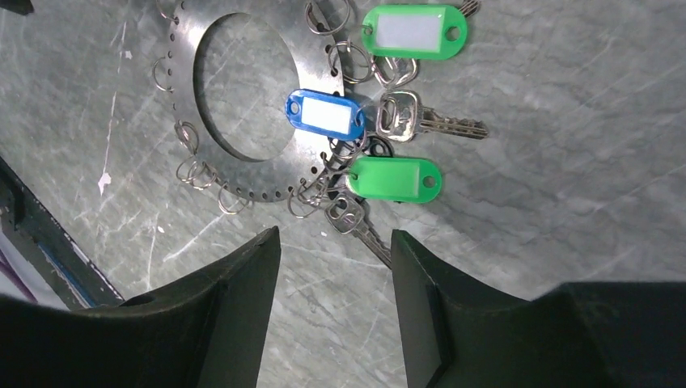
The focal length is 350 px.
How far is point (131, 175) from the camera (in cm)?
30.4
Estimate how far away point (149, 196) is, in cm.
29.9
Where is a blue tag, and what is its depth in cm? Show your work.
Location: (327, 115)
Endpoints: (320, 134), (330, 95)
Apparent span = √((330 − 320)² + (134 − 95)²) = 40 px
Actual span ≈ 2.1 cm
Distance from the camera = focal length × actual span / apparent span = 350 × 2.1 / 40 = 18.4 cm
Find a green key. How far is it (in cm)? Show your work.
Location: (401, 179)
Endpoints: (349, 177), (441, 181)
Apparent span = √((441 − 349)² + (181 − 177)²) = 92 px
Actual span ≈ 4.8 cm
Distance from the camera = focal length × actual span / apparent span = 350 × 4.8 / 92 = 18.3 cm
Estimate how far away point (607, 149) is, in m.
0.138
